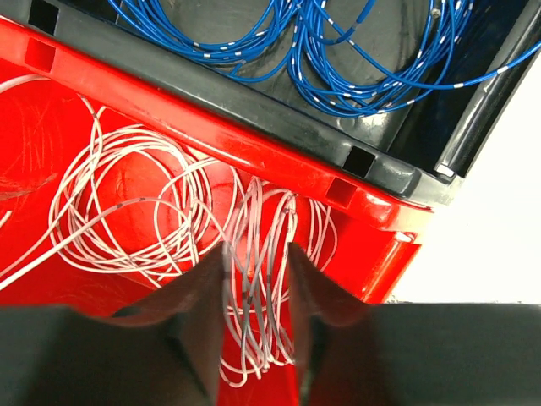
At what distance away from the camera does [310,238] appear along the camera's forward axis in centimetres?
17.5

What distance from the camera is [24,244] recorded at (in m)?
0.148

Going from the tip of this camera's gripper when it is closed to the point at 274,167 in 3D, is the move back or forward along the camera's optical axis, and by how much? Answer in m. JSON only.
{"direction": "back", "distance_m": 0.056}

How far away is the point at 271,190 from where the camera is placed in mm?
166

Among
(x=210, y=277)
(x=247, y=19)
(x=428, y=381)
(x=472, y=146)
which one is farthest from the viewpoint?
(x=247, y=19)

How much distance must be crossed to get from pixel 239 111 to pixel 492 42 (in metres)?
0.100

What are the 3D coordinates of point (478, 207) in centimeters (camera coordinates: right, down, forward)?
(10.8, 0.0, 17.4)

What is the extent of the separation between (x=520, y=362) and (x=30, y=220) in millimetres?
176

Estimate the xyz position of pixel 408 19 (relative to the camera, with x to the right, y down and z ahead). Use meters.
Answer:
(0.062, -0.086, 0.150)

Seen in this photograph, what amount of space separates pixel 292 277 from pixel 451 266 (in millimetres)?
125

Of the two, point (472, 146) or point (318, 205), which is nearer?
point (472, 146)

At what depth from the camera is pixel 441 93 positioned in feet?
0.445

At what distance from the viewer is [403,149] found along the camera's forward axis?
15.1cm

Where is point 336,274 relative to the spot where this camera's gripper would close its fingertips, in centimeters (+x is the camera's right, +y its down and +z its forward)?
(3.8, 1.5, 1.6)

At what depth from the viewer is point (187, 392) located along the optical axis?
0.070m

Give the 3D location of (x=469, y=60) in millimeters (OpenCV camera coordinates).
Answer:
(76, -57, 127)

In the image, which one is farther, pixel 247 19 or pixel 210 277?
pixel 247 19

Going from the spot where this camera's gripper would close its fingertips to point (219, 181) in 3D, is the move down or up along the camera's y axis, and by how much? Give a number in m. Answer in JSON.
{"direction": "up", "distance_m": 0.032}

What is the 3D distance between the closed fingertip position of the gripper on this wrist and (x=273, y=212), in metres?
0.028

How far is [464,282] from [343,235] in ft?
0.256

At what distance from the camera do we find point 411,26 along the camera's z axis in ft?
0.494

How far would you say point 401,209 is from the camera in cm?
9.9

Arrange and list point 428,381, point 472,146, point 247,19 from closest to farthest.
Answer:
point 428,381
point 472,146
point 247,19

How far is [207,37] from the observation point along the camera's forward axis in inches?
6.11

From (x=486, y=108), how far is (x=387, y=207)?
6.3 cm

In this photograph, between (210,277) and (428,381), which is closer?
(428,381)

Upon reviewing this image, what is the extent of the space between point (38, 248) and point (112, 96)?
0.108m
